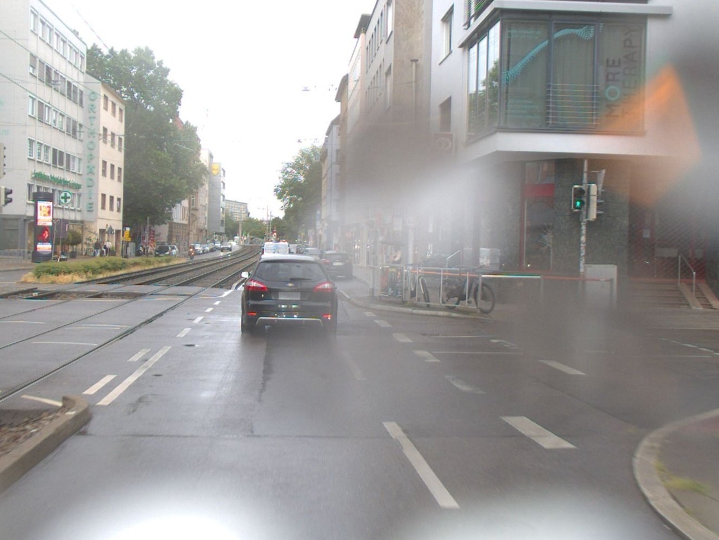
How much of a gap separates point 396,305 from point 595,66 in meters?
7.81

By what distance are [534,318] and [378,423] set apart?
13674mm

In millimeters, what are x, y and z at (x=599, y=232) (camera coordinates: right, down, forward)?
(6303, -939, 23542)

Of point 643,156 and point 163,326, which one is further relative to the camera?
point 643,156

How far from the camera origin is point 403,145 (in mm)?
40375

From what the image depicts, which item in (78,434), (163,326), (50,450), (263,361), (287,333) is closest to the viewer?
(50,450)

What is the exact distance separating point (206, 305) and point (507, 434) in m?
17.2

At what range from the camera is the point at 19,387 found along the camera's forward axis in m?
9.88

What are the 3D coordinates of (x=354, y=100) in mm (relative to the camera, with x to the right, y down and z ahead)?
(-452, -14158, 76970)

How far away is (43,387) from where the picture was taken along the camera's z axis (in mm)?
9818

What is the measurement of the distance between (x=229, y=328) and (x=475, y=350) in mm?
5402

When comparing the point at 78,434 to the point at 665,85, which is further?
the point at 665,85

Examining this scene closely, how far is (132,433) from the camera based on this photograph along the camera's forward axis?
7.59m

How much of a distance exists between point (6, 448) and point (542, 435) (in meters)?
4.55

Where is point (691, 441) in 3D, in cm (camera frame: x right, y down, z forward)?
(266, 131, 727)

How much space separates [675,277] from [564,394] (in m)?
15.8

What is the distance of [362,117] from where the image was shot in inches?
2804

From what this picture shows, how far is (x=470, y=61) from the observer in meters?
26.2

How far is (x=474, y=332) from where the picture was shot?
18417 mm

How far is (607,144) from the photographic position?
2268cm

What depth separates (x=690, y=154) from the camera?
22.9 metres

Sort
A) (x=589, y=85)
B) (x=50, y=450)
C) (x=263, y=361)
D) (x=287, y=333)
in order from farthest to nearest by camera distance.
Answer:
(x=589, y=85) > (x=287, y=333) > (x=263, y=361) > (x=50, y=450)

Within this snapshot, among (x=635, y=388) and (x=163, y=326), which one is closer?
(x=635, y=388)
